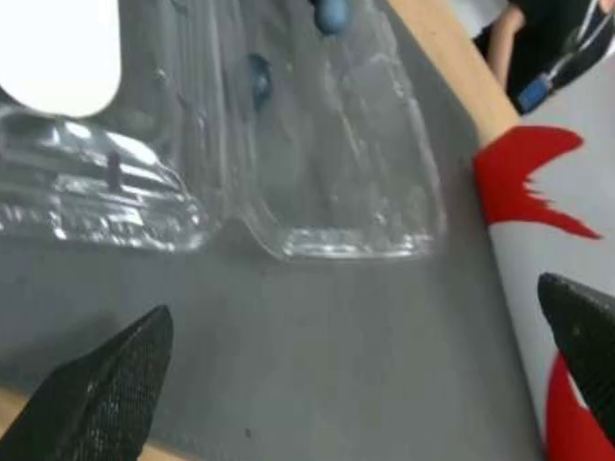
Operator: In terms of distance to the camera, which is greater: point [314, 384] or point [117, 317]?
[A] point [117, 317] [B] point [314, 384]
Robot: [B] point [314, 384]
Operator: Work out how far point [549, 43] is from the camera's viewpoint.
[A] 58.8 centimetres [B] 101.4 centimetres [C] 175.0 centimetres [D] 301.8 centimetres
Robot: [C] 175.0 centimetres
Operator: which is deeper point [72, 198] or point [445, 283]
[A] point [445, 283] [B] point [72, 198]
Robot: [A] point [445, 283]
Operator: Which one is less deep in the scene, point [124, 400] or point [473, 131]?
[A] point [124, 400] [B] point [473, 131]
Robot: [A] point [124, 400]
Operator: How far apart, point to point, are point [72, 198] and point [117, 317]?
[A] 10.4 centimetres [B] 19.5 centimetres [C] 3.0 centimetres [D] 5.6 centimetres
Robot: [C] 3.0 centimetres
